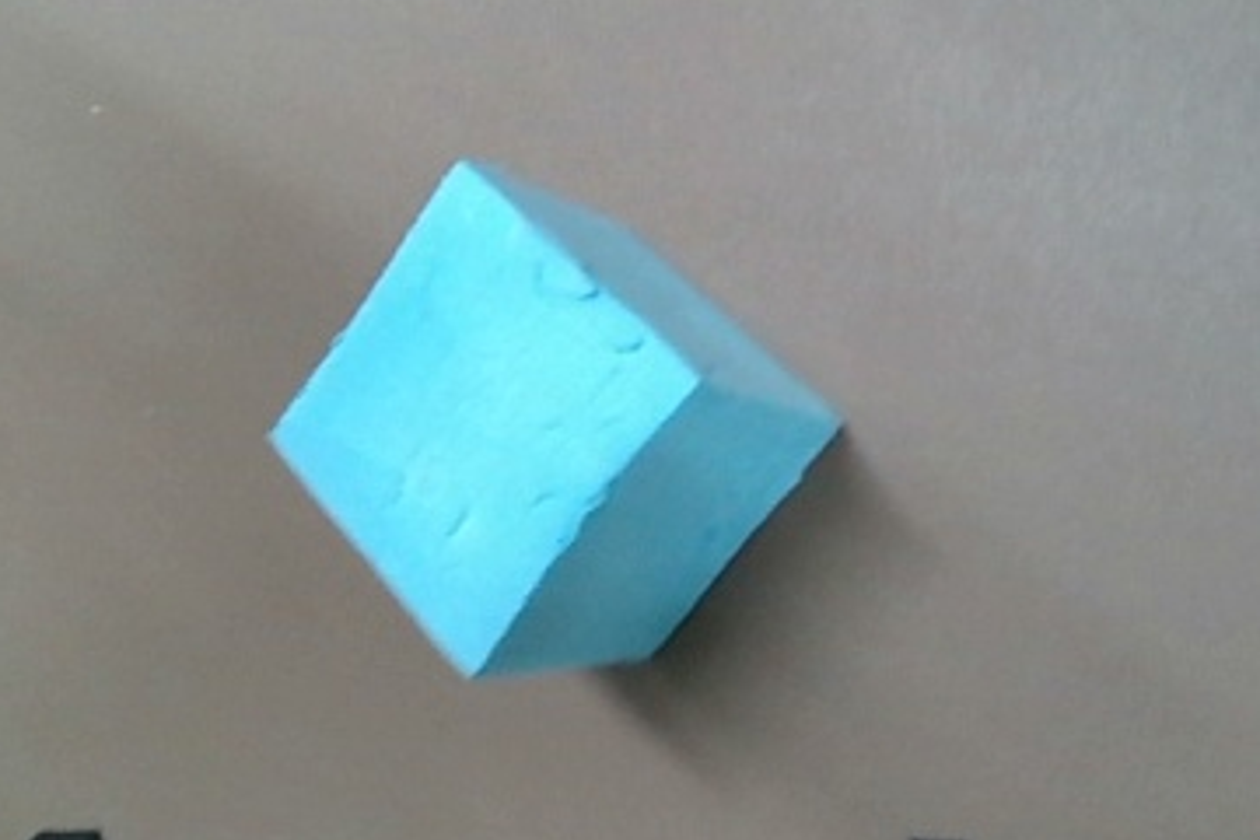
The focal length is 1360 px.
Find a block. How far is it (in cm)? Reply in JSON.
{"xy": [540, 432], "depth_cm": 21.4}
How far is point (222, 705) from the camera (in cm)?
32.0
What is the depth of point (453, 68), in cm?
30.6
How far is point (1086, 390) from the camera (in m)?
0.228
